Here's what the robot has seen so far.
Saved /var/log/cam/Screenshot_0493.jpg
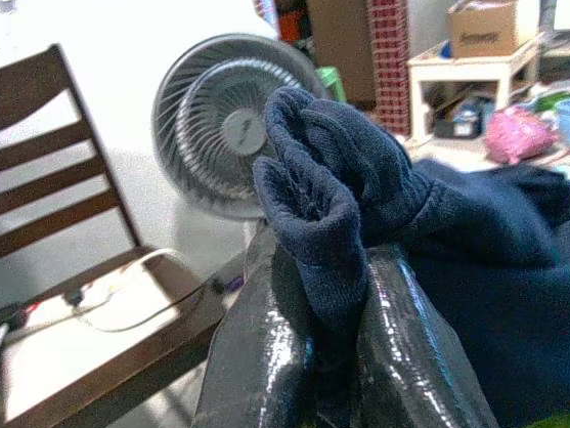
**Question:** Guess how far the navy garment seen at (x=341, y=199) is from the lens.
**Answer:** The camera is 6.3 cm from the navy garment seen at (x=341, y=199).

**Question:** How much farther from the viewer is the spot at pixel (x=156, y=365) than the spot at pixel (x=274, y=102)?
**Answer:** It's 55.4 cm farther away.

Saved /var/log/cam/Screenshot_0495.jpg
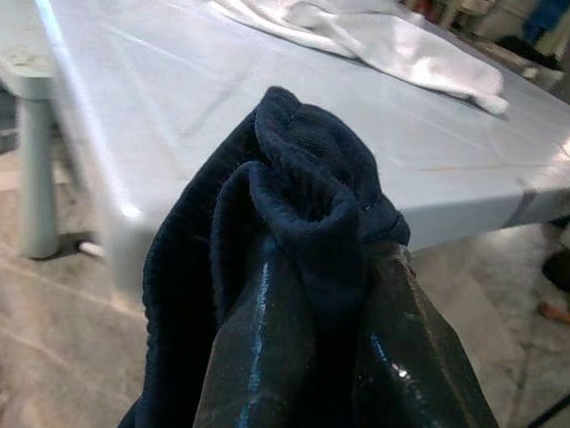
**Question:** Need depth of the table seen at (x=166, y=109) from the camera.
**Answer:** The camera is 23.8 cm from the table seen at (x=166, y=109).

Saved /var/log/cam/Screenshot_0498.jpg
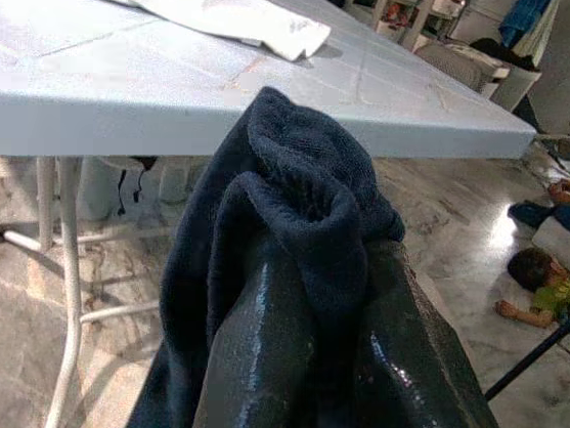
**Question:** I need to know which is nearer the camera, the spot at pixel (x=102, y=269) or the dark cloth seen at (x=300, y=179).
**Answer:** The dark cloth seen at (x=300, y=179) is in front.

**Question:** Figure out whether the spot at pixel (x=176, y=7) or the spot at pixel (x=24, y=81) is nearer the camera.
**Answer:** It looks like the spot at pixel (x=24, y=81) is nearer.

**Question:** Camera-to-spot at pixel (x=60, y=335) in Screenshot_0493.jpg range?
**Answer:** It's roughly 74.7 cm from the lens.

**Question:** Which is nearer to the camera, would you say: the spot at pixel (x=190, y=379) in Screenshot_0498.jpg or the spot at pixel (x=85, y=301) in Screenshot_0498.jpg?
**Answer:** the spot at pixel (x=190, y=379) in Screenshot_0498.jpg

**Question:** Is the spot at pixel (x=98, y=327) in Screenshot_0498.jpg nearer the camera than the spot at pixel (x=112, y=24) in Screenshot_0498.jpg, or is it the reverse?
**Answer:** The spot at pixel (x=112, y=24) in Screenshot_0498.jpg sits closer.

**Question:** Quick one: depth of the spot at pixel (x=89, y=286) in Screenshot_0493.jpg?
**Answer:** 85.2 cm.

